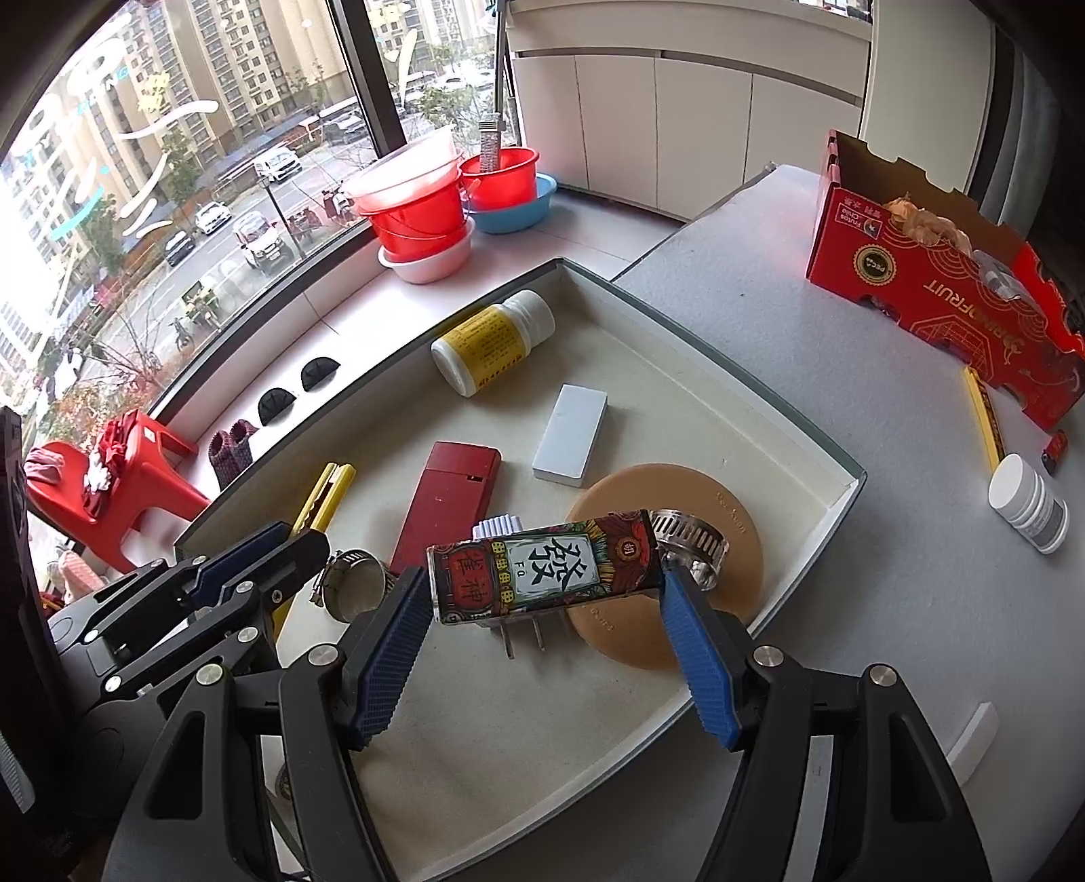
**Question:** To get the tray located at (x=474, y=732) over to the tan disc, would it have to go right or left in the image?
**Answer:** right

**Question:** To head to the yellow label, should the red flat case located at (x=450, y=502) move down or up in the image?
**Answer:** up

**Question:** Regarding the picture, is the tray located at (x=474, y=732) down or up from the tan disc?
**Answer:** down

**Question:** Is the yellow label found to the left or right of the tan disc in this wrist-cam image?
**Answer:** left

